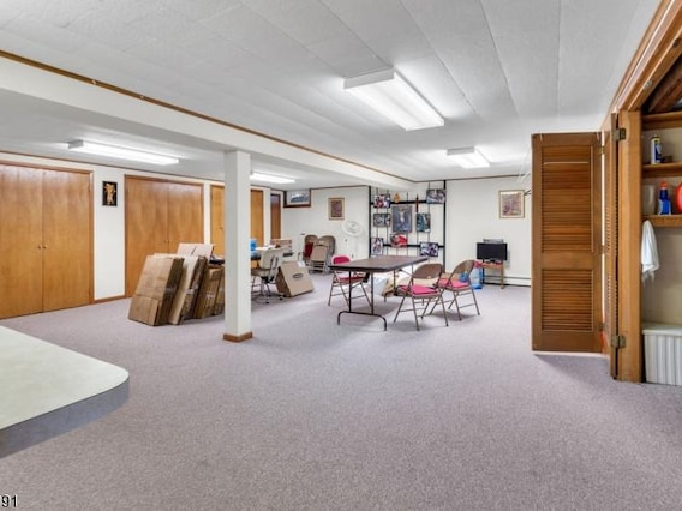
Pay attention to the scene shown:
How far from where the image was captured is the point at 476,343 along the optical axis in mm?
4360

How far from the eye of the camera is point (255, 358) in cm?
389

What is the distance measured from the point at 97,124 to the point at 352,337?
3.15 metres

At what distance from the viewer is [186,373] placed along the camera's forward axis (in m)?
3.48

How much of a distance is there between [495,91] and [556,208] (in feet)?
4.20

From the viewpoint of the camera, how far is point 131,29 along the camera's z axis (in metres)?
2.24

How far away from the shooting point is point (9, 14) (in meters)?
2.07

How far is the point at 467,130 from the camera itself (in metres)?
4.57

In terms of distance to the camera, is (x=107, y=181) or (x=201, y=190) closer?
(x=107, y=181)

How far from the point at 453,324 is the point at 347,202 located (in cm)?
567

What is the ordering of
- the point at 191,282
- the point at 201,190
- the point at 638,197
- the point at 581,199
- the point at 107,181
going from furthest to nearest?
the point at 201,190
the point at 107,181
the point at 191,282
the point at 581,199
the point at 638,197

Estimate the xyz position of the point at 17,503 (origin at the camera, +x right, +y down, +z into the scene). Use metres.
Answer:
(-1.46, 1.12, 1.85)

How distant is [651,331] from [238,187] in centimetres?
392

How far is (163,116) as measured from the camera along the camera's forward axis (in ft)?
11.5

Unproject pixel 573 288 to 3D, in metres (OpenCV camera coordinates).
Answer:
(2.17, 0.31, 3.86)

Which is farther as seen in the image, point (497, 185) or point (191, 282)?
point (497, 185)

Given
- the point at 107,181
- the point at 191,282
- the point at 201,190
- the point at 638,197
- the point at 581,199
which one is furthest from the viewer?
the point at 201,190

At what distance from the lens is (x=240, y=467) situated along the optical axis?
2126 millimetres

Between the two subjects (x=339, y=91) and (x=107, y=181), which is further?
(x=107, y=181)

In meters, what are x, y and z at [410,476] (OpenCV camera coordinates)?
(0.34, 1.09, 2.03)

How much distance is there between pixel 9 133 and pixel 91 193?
202 centimetres

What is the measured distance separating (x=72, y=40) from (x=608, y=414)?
399cm

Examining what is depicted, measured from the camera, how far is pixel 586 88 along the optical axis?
129 inches
